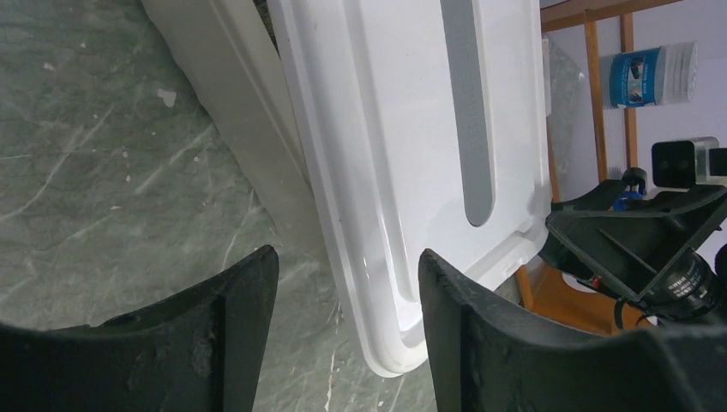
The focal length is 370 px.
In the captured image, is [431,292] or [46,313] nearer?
[431,292]

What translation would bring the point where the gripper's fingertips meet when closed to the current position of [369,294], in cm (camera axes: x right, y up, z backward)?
(1.0, -2.4, -2.7)

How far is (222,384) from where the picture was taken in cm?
9.0

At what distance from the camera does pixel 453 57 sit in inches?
7.89

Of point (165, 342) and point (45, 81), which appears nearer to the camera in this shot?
point (165, 342)

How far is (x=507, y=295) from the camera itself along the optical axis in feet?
2.116

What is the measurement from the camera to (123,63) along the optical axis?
235mm

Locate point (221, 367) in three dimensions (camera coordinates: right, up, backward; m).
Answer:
(-0.034, -0.039, -0.090)

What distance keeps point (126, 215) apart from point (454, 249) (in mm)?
215

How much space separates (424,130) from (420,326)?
107mm

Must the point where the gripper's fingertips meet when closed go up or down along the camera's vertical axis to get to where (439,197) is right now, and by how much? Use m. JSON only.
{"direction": "up", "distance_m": 0.023}

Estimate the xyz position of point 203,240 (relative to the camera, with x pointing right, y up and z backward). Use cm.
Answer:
(-12.1, -2.5, -28.2)

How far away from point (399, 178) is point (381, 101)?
0.037 m

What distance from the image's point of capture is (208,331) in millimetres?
82

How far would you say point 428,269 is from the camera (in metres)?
0.125

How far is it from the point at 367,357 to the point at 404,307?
1.23 inches

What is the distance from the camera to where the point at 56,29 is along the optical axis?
0.694 feet

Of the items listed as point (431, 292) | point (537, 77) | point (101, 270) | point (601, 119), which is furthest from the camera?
point (601, 119)

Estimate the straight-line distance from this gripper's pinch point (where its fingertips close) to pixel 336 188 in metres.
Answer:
0.029

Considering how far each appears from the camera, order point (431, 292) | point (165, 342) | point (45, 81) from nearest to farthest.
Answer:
point (165, 342)
point (431, 292)
point (45, 81)

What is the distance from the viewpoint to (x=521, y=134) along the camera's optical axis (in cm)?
25.9

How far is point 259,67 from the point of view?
14.7cm

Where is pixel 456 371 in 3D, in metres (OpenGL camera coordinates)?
(0.022, -0.039, -0.088)

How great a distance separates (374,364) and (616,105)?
0.437 meters

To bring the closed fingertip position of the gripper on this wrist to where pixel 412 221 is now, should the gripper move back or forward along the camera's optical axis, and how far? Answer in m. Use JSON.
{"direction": "forward", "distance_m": 0.044}

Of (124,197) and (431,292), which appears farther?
(124,197)

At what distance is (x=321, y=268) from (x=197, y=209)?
0.434 ft
